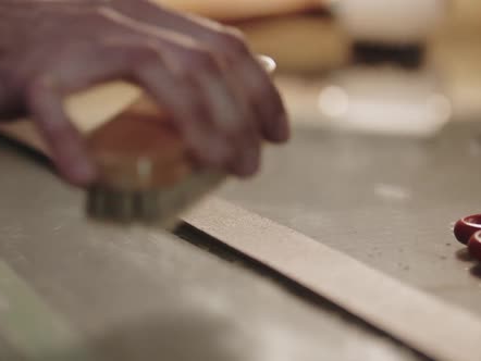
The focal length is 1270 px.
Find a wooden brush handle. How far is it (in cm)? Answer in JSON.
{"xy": [143, 148], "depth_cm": 61.9}
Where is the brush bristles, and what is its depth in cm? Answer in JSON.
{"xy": [149, 201], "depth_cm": 63.0}
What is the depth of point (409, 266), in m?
0.745
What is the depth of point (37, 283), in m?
0.696
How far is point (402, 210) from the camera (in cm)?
86.2
